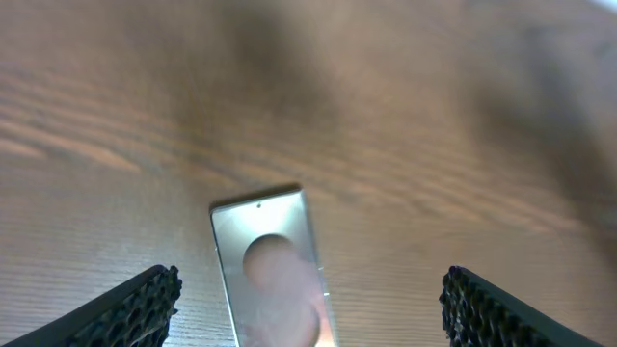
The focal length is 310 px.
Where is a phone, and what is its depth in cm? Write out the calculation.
Position in the image: (277, 294)
Opposite edges: (224, 283), (318, 264)
Span in pixels = sqrt((318 - 224)**2 + (283 - 264)**2) = 96 px
Actual span ~ 7.7 cm
Distance = focal length * actual span / span in pixels = 310 * 7.7 / 96 = 24.9 cm
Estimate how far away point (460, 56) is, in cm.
35.3
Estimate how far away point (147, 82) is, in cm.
24.0
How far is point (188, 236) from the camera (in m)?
0.239
